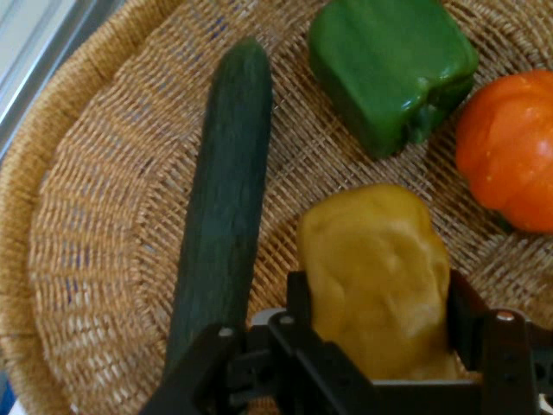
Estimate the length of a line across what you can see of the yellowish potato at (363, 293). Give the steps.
Physical span: about 4.4 cm
Endpoints: (312, 304), (449, 276)
Span in pixels = sqrt((449 - 312)^2 + (304 - 276)^2) = 140 px
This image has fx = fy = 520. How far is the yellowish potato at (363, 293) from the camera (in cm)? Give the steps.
Distance from the camera = focal length * physical span / span in pixels = 520 * 4.4 / 140 = 16.3 cm
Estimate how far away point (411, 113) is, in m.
0.259
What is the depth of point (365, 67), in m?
0.267
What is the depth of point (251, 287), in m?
0.292
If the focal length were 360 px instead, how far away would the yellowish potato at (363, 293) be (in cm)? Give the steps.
Distance from the camera = focal length * physical span / span in pixels = 360 * 4.4 / 140 = 11.3 cm
